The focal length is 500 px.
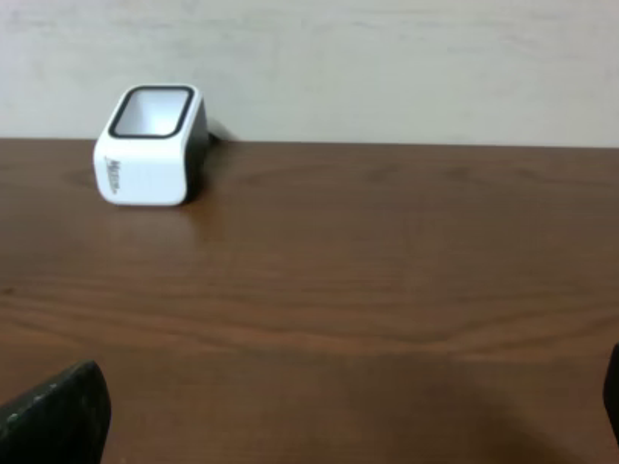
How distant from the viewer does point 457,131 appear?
0.592 metres

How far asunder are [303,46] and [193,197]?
210 millimetres

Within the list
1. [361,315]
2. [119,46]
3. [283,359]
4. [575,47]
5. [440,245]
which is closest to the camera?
[283,359]

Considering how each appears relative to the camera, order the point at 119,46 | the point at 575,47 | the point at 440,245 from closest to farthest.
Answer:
the point at 440,245, the point at 575,47, the point at 119,46

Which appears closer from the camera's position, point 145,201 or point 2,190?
point 145,201

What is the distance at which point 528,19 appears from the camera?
51.5 cm

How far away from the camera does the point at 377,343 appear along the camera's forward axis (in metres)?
0.329

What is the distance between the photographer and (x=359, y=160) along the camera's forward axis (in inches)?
22.43

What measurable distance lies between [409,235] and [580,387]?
188 mm

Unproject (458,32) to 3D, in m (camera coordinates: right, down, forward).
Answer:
(0.166, -0.221, 0.529)

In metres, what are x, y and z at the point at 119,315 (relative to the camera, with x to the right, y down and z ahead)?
(-0.134, 0.059, 0.364)

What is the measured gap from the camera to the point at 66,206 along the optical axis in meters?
0.503

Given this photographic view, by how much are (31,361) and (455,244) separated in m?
0.326

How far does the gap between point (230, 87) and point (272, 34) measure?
0.082 metres

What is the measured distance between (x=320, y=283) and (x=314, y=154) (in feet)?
0.803

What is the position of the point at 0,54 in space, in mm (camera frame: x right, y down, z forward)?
(-353, -205, 584)

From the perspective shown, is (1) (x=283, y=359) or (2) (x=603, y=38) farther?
(2) (x=603, y=38)

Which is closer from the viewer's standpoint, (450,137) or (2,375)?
(2,375)

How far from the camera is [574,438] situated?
10.29 inches

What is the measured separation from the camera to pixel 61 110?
61.9cm

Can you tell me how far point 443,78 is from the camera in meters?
0.558

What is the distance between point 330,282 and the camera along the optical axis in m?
0.387

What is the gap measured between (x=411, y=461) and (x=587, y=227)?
0.974 ft
